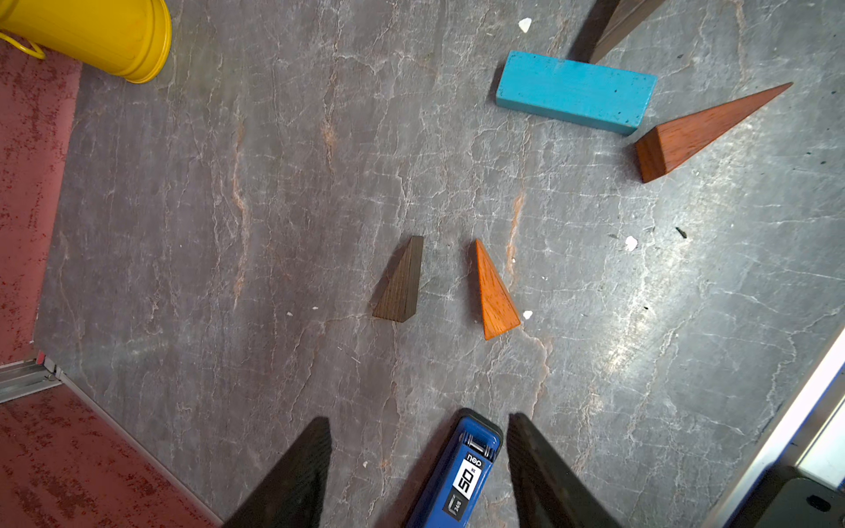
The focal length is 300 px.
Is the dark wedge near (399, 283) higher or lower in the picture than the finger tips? In the picture, the dark wedge near (399, 283) appears higher than the finger tips.
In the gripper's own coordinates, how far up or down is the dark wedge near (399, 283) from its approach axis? Shift 2.2 cm down.
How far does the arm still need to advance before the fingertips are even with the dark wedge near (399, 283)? Still 12.2 cm.
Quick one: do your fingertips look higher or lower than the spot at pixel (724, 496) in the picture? The fingertips are higher in the picture.
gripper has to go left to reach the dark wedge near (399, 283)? yep
